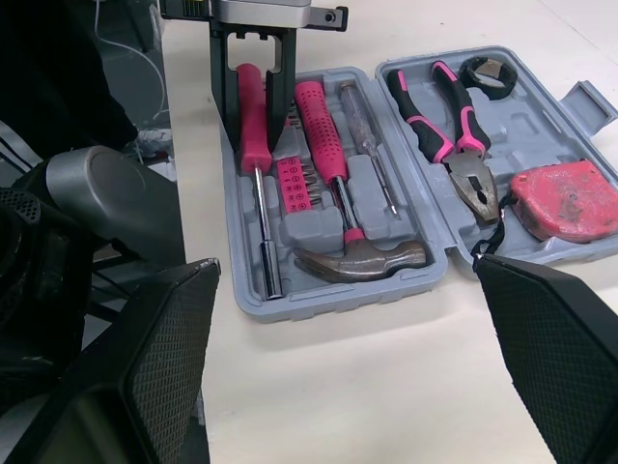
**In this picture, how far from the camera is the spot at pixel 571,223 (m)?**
I'd say 0.220 m.

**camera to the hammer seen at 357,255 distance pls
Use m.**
0.218 m or so.

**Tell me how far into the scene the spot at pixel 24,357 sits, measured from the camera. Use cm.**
Somewhere near 24.4 cm.

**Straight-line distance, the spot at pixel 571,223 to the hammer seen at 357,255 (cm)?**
Looks like 12.6 cm.

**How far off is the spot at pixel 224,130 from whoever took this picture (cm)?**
27.5 cm or so.

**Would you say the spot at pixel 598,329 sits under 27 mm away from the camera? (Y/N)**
N

